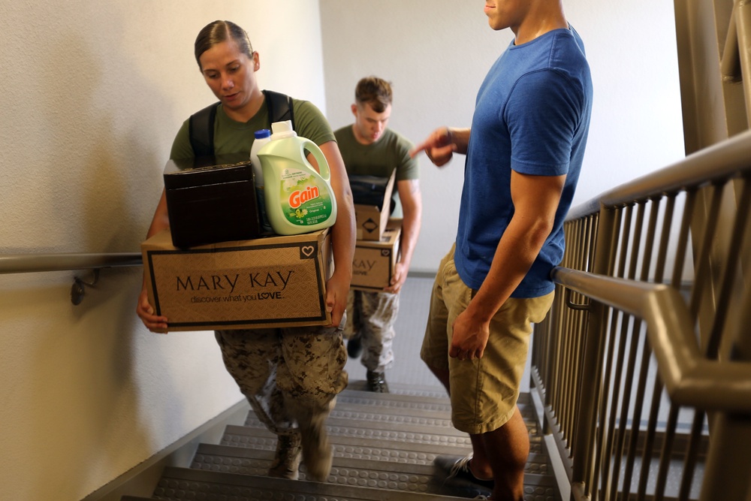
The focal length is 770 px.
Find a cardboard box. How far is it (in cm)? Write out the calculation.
Position in the image: (240, 282)
Endpoints: (149, 284), (324, 281)
Span in the image = sqrt((324 - 149)^2 + (284 - 281)^2) = 175 px
Physical span ≈ 44.9 cm
Distance from the camera = focal length * physical span / span in the image = 770 * 44.9 / 175 = 197.6 cm
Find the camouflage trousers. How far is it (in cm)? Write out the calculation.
Position in the image: (286, 372)
Endpoints: (221, 354), (345, 387)
Span in the image = sqrt((345 - 221)^2 + (387 - 354)^2) = 128 px
Physical span ≈ 36.2 cm
Distance from the camera = focal length * physical span / span in the image = 770 * 36.2 / 128 = 217.8 cm
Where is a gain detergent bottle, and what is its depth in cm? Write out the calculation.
Position in the image: (295, 183)
Endpoints: (278, 122), (309, 231)
Span in the image = sqrt((309 - 278)^2 + (231 - 122)^2) = 113 px
Physical span ≈ 28.8 cm
Distance from the camera = focal length * physical span / span in the image = 770 * 28.8 / 113 = 196.2 cm
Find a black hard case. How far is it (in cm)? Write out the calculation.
Position in the image: (211, 200)
Endpoints: (165, 192), (257, 209)
Span in the image = sqrt((257 - 165)^2 + (209 - 192)^2) = 94 px
Physical span ≈ 23.2 cm
Distance from the camera = focal length * physical span / span in the image = 770 * 23.2 / 94 = 190.0 cm
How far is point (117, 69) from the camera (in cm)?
219.4
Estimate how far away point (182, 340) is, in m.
2.590
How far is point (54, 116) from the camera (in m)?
1.951
